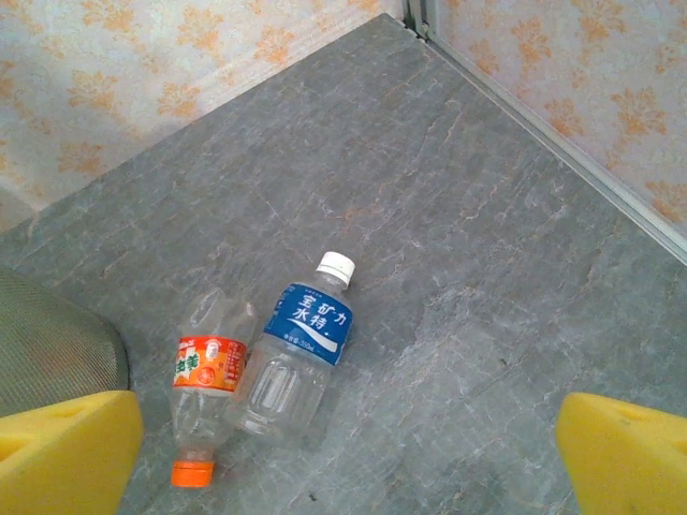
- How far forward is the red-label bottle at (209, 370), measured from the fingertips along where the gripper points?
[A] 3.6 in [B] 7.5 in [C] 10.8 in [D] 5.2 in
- [B] 7.5 in
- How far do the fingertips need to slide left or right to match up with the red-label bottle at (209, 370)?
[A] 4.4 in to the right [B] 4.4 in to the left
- [B] 4.4 in to the left
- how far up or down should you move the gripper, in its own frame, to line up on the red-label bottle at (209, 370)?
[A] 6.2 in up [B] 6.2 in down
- [B] 6.2 in down
